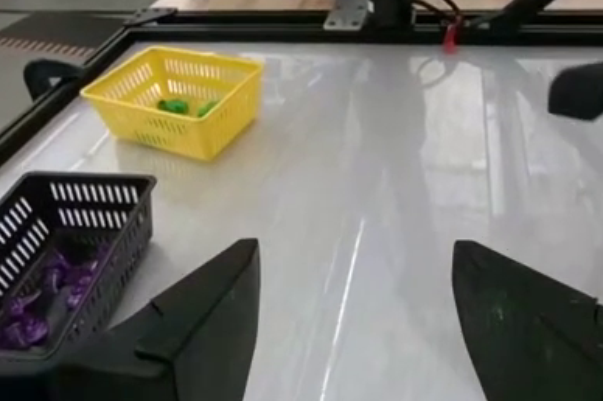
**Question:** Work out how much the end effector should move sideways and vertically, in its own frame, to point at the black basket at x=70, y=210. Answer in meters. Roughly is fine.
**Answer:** left: 0.20 metres, then down: 0.11 metres

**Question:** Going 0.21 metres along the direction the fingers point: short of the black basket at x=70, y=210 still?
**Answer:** yep

